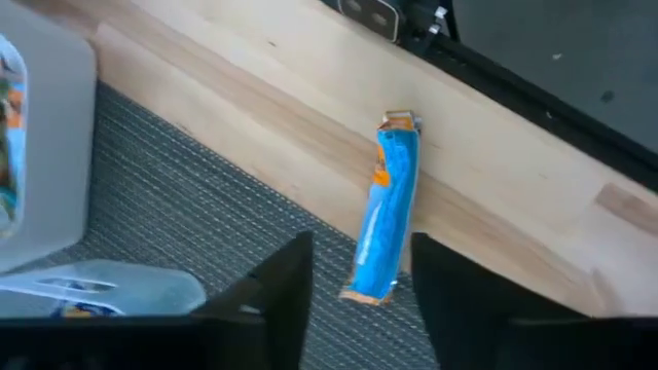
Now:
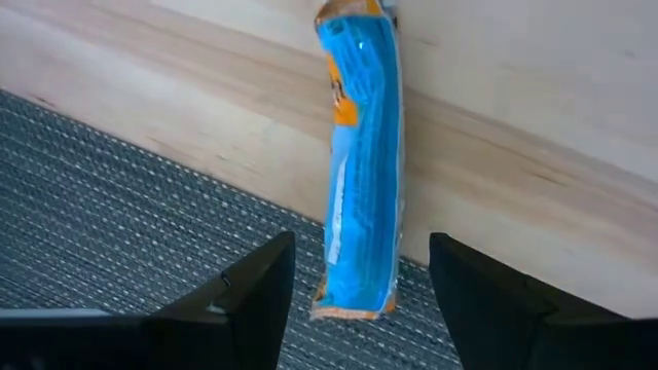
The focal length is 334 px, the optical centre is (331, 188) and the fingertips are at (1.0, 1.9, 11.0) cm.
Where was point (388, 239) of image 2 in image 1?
[396, 257]
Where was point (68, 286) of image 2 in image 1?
[166, 252]
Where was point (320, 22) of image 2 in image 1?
[380, 130]
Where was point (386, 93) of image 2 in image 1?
[409, 174]
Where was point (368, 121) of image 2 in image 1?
[396, 188]
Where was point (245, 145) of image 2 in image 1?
[311, 181]
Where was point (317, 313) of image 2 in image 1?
[343, 294]
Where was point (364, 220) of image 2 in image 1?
[384, 243]
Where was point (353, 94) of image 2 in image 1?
[389, 170]
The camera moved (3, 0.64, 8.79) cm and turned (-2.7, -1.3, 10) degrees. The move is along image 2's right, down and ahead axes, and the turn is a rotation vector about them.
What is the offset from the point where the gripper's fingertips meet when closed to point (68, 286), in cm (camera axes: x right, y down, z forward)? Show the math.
In image 1: (166, 252)
Lens distortion: small
Corrected for the turn = (166, 252) rotated by (2.7, 1.3, -10) degrees = (189, 262)
Shift in x = 189 - 68 = 121 px
Pixels from centre = 189 - 331 = -142 px
Depth = (focal length * move right - pixels from centre * move ahead) / shift = (334 * 3 - (-142) * 8.79) / 121 = (1002 - (-1248.18)) / 121 = 2250.18 / 121 = 18.6 cm
Right of the camera ~ -14.9 cm
Down from the camera ~ 5.5 cm
From the fingertips = (right, down, depth) - fingertips = (-14.9, 5.5, 18.6) - (1.0, 1.9, 11.0) = (-15.9, 3.6, 7.6) cm
Between the fingers? no
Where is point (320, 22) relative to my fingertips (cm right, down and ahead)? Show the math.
In image 1: (380, 130)
Lens distortion: small
Corrected for the turn = (380, 130) rotated by (2.7, 1.3, -10) degrees = (376, 105)
Shift in y = 105 - 22 = 83 px
Pixels from centre = 105 - 188 = -83 px
Depth = (focal length * move down - pixels from centre * move ahead) / shift = (334 * 0.64 - (-83) * 8.79) / 83 = (213.76 - (-729.57)) / 83 = 943.33 / 83 = 11.4 cm
Right of the camera = (x - centre x) * depth / focal length = (320 - 331) * 11.4 / 334 = -0.4 cm
Down from the camera = (y - centre y) * depth / focal length = (22 - 188) * 11.4 / 334 = -5.7 cm
From the fingertips = (right, down, depth) - fingertips = (-0.4, -5.7, 11.4) - (1.0, 1.9, 11.0) = (-1.4, -7.6, 0.4) cm
Between the fingers? no
